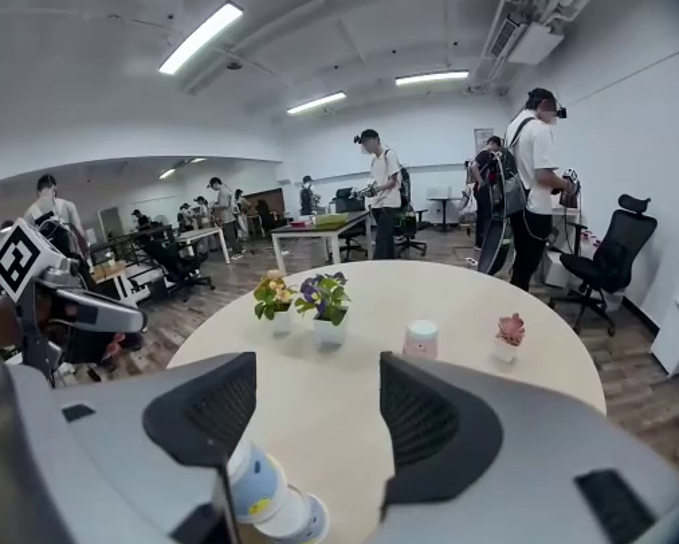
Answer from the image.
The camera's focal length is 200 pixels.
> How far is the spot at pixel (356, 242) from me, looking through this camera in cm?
364
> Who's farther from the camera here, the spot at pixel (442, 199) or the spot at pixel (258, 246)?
spot at pixel (258, 246)
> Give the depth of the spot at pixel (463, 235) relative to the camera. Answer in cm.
376
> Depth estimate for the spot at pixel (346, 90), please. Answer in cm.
337
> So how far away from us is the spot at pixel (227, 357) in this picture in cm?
8
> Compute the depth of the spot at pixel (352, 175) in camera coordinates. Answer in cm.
469
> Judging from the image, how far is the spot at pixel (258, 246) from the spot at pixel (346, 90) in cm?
412
